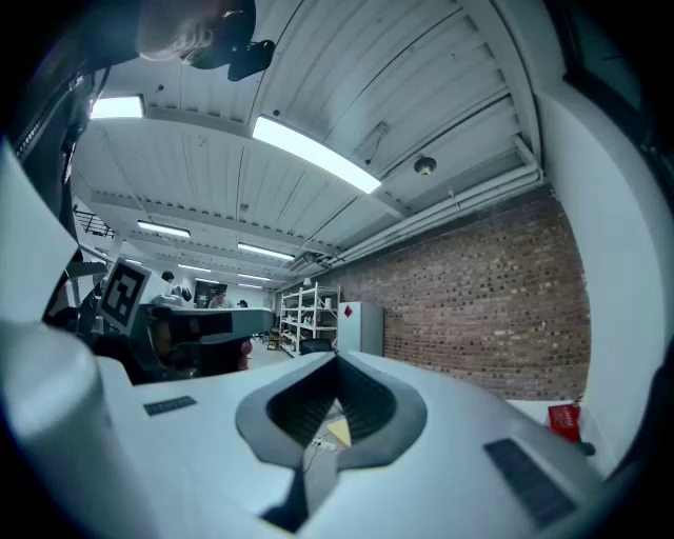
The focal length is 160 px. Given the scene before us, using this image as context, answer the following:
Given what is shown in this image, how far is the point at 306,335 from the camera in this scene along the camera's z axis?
146.51 inches

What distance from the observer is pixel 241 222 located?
253.7 centimetres

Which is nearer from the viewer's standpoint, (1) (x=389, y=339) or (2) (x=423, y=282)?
(2) (x=423, y=282)

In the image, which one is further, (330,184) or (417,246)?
(417,246)

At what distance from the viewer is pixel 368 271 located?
298.0 centimetres

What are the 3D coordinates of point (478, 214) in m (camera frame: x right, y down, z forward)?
(1.691, -0.688, 1.501)

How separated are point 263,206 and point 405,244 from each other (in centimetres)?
227.9

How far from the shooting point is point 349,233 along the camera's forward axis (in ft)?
9.80

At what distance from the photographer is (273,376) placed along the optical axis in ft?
0.25

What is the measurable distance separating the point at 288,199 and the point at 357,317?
1926 millimetres

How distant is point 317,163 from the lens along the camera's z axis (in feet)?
3.79

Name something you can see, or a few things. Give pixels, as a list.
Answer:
- yellow table (337, 433)

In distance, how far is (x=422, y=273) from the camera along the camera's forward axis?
6.760ft

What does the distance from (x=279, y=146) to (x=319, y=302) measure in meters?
3.09

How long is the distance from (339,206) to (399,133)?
129.0 centimetres

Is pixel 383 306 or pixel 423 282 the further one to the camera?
pixel 383 306

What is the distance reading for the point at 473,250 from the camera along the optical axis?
1.53 metres

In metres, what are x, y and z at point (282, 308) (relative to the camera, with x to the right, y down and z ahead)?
(-1.686, 1.144, 4.535)
